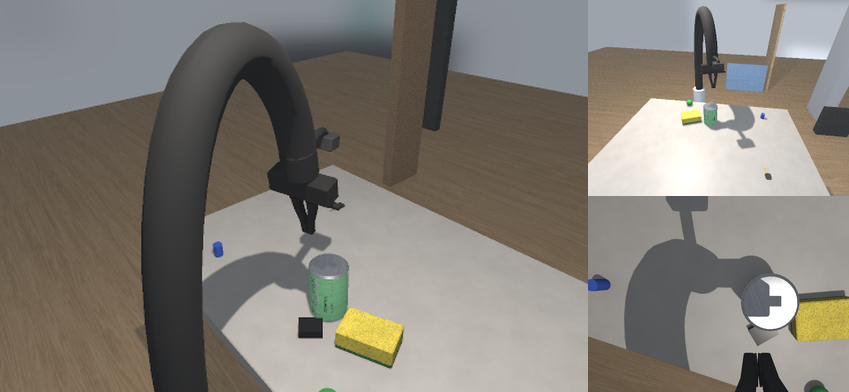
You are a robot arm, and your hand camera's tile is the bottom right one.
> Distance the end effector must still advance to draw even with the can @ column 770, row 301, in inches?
Still 3.5 inches.
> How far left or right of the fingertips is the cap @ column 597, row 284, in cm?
26.9 centimetres to the left.
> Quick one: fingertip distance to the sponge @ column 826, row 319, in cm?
About 19.9 centimetres from the sponge @ column 826, row 319.
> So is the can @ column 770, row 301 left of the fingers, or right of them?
Right, no doubt.
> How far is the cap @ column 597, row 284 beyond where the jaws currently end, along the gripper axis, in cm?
Around 18.0 centimetres to go.
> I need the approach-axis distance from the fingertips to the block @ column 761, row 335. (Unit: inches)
6.6 inches or so.
